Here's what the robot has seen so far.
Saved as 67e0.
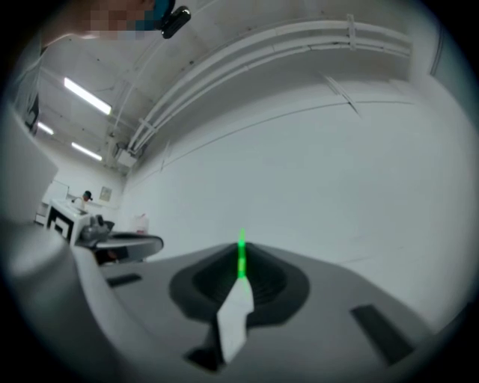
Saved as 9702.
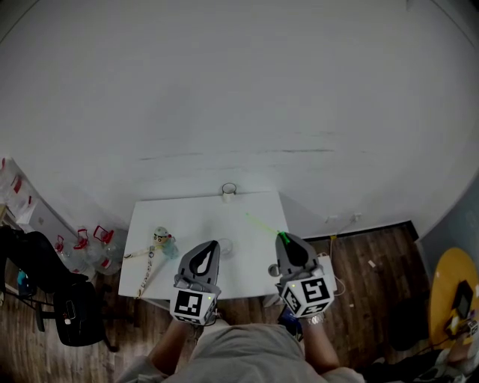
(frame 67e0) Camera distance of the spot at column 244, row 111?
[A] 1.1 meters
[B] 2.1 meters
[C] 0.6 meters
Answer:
[A]
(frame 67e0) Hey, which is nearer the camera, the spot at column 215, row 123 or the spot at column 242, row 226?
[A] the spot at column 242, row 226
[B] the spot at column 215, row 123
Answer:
[A]
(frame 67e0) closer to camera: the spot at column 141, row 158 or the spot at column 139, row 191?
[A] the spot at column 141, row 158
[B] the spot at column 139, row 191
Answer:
[B]
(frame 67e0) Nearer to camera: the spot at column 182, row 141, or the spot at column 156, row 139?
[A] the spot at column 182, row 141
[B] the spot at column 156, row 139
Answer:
[A]
